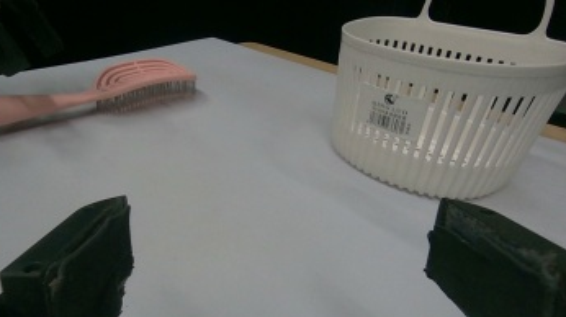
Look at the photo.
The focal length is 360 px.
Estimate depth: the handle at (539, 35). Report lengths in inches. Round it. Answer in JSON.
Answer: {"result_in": 10}
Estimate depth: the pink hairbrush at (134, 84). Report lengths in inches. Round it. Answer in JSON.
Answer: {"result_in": 15}
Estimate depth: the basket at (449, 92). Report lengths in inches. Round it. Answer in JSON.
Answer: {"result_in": 9}
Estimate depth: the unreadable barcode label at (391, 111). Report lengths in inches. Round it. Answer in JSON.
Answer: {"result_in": 10}
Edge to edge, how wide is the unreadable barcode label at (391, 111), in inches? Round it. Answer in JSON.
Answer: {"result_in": 1}
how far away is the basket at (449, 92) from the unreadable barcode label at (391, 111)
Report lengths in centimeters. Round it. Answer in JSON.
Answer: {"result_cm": 4}
